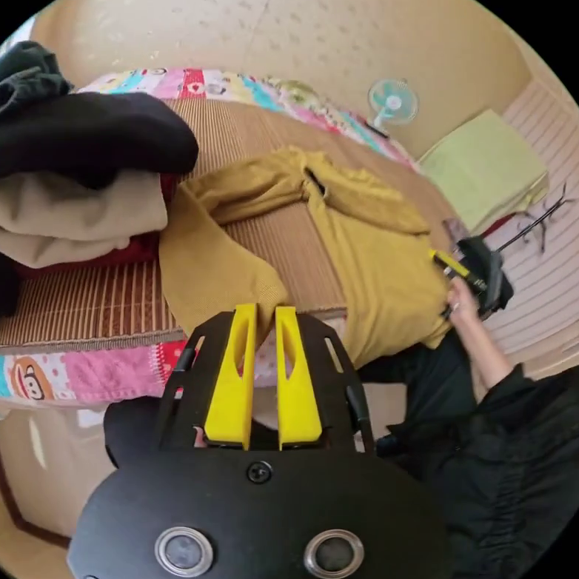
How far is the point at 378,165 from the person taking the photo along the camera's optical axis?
2.675 feet

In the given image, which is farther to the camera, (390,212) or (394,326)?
(390,212)

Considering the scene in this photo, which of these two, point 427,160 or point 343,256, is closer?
point 343,256

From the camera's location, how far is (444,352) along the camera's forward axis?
501 millimetres

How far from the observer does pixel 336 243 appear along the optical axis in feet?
1.276

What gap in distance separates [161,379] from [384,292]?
401 millimetres

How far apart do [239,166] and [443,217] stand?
43.70 inches

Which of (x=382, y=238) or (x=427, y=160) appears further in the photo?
(x=427, y=160)

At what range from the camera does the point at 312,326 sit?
10.7cm

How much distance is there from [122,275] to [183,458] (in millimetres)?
280

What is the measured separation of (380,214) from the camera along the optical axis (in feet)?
1.776

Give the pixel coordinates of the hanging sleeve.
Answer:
(214, 273)

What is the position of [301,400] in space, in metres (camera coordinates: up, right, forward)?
(-0.040, 0.005, 0.069)

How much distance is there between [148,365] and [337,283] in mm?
304

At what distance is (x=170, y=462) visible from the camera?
3.9cm

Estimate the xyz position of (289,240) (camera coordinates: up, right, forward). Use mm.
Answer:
(84, 1, 351)

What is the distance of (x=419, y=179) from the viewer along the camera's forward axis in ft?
3.506

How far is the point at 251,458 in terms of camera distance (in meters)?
0.044
